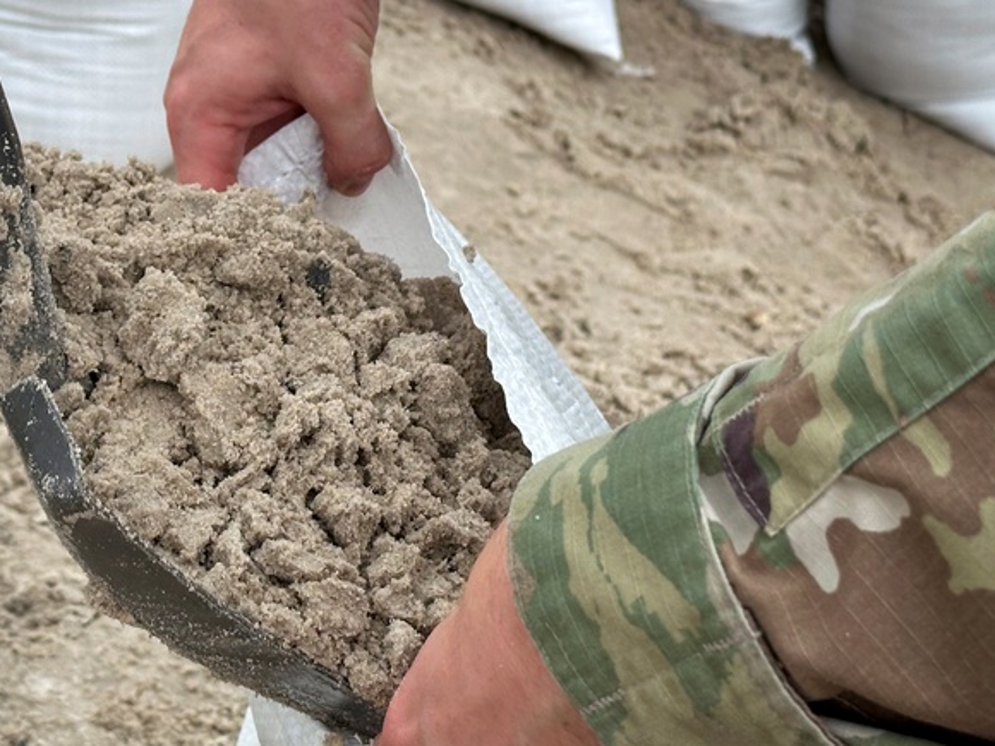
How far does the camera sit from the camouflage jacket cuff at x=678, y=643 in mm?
around 780 mm

